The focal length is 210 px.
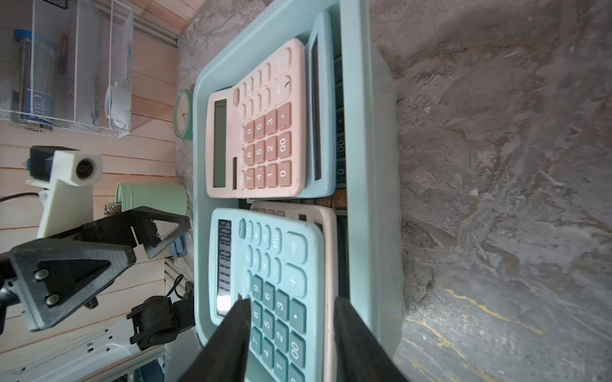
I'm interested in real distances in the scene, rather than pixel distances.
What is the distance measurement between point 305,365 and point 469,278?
6.54 inches

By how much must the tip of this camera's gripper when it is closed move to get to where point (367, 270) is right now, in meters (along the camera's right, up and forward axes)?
(0.038, 0.010, 0.018)

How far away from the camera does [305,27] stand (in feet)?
0.566

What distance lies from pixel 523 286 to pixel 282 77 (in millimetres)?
254

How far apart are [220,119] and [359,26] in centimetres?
17.8

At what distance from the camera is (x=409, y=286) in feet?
0.759

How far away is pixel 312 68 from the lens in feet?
0.524

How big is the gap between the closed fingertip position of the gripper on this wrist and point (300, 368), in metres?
0.084

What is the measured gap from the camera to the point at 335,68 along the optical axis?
5.86 inches

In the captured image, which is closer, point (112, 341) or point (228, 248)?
point (228, 248)

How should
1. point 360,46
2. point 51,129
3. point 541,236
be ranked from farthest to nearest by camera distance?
point 51,129 → point 541,236 → point 360,46

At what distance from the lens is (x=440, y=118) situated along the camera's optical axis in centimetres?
21.1

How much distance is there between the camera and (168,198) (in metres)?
0.612

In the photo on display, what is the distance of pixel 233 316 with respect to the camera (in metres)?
0.080

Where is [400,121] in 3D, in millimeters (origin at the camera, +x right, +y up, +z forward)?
(119, 69, 238)

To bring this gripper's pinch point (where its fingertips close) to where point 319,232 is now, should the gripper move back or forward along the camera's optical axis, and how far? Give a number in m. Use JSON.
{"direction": "forward", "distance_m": 0.055}

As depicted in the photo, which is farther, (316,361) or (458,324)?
(458,324)

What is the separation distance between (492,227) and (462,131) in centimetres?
8.5

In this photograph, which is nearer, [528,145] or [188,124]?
[528,145]

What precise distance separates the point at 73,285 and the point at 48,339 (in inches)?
26.64

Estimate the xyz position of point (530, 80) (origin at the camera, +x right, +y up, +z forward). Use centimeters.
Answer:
(18.9, 8.0, 17.1)

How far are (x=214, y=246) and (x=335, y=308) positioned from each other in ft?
0.589

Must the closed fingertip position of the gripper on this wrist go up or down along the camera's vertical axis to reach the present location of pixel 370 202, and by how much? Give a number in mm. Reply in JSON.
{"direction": "up", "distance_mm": 44}

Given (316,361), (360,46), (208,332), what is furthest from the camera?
(208,332)

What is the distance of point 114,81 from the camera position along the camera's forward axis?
0.586m

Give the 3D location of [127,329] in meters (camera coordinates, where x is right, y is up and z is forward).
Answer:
(-0.332, -0.264, 0.427)

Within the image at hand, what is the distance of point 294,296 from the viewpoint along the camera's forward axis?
15.5cm
